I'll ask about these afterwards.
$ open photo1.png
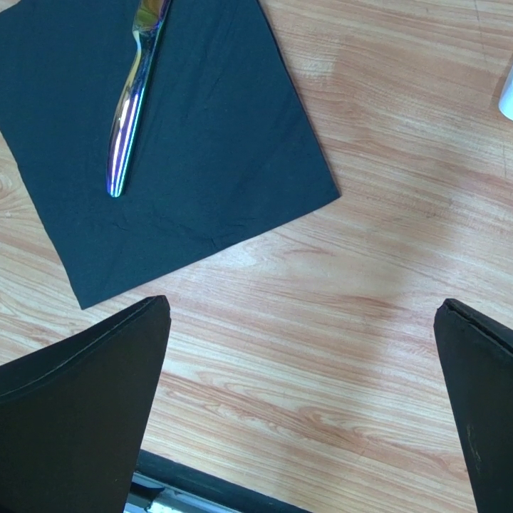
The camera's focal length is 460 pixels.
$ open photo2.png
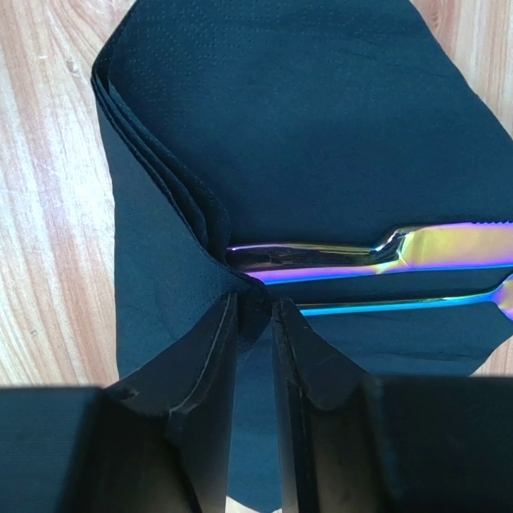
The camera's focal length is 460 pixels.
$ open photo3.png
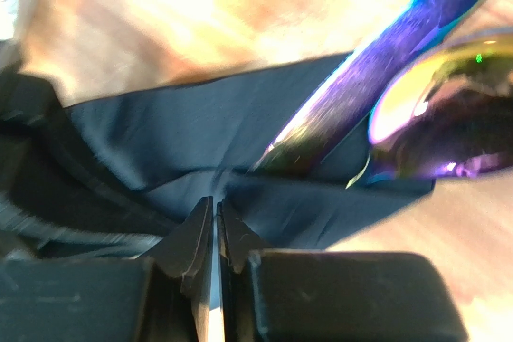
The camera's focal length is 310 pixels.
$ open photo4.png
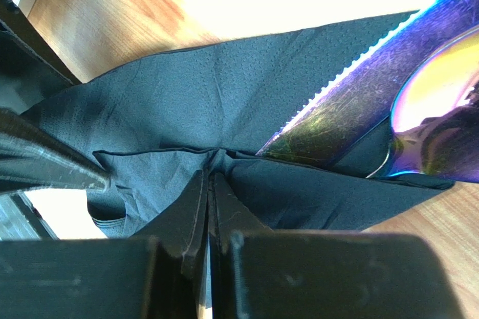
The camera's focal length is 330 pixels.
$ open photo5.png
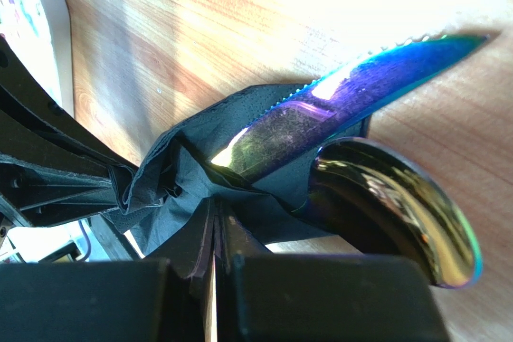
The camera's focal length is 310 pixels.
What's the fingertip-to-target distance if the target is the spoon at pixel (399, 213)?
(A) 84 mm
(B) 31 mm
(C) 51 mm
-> (A)
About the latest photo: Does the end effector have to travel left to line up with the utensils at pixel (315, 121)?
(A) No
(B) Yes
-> (A)
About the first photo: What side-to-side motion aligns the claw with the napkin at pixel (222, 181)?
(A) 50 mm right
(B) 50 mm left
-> (B)
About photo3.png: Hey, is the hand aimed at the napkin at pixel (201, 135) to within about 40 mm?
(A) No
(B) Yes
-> (B)
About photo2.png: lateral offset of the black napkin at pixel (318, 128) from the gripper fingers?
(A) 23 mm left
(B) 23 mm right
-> (B)
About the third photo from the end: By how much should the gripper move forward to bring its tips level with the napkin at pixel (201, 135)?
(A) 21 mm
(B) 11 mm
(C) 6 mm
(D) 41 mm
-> (A)
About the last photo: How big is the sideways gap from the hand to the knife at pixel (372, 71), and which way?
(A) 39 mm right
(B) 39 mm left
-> (A)
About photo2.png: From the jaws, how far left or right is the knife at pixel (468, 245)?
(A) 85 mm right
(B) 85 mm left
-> (A)
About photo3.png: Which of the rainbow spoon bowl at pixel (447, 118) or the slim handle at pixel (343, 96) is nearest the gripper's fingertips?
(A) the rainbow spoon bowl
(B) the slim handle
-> (B)
